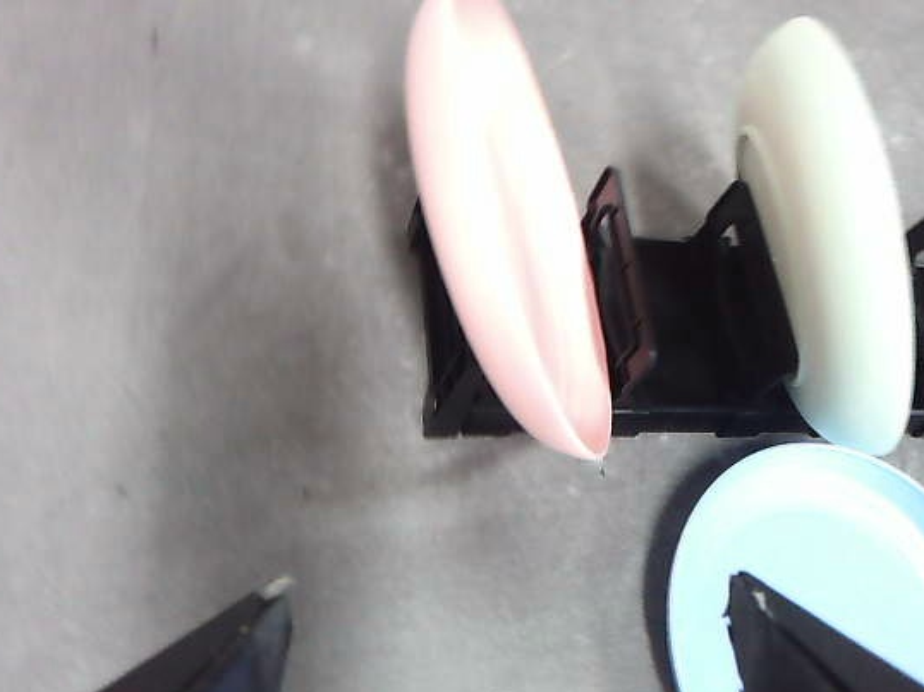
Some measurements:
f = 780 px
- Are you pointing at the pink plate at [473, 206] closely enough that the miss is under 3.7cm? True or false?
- False
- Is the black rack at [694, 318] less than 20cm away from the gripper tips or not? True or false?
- False
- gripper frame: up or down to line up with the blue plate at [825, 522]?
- Down
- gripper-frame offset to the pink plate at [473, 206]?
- Left by 1.3cm / up by 4.6cm / forward by 14.7cm
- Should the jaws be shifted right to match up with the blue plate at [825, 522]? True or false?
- True
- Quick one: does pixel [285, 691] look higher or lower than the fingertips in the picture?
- Lower
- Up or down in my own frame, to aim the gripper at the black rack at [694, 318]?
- Down
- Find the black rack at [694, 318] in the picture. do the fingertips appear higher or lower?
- Lower
